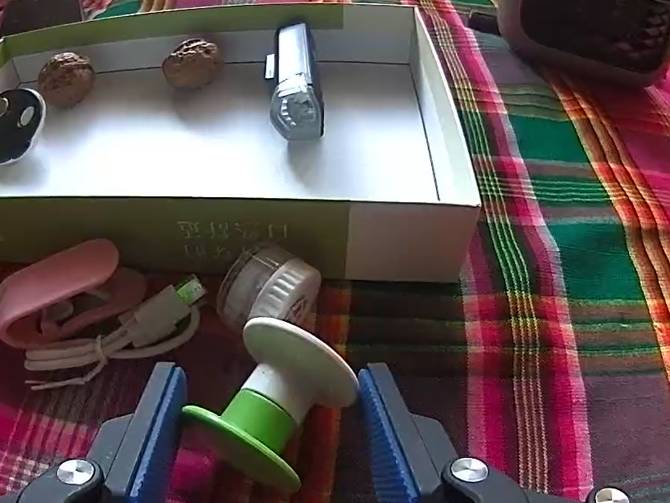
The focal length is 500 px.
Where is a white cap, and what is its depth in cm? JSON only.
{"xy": [270, 284], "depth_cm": 12.8}
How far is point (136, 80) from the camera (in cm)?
25.5
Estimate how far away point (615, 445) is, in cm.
11.1
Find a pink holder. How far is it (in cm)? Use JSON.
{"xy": [61, 288], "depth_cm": 13.8}
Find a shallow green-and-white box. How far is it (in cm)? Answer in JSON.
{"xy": [415, 228], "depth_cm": 13.4}
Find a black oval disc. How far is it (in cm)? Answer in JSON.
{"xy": [10, 127], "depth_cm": 21.0}
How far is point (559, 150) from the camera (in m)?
0.197
